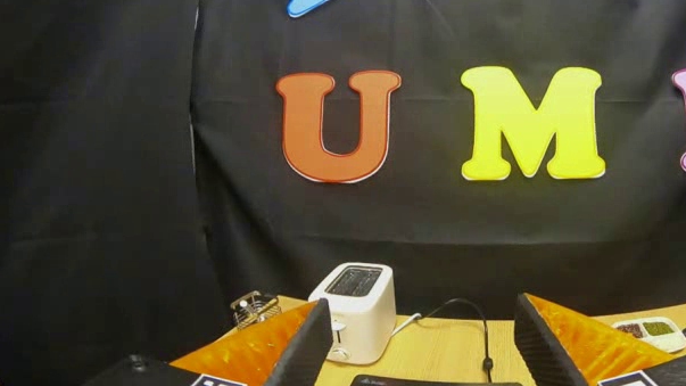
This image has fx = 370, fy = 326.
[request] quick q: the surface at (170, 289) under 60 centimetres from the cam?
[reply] No.
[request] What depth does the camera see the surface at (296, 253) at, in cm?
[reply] 90.3 centimetres.
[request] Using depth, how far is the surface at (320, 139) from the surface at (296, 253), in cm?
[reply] 32.4 centimetres.
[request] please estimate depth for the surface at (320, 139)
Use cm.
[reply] 83.5 centimetres.
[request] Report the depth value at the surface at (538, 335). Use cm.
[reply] 11.1 centimetres.
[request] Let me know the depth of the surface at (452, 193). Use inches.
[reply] 30.0 inches.
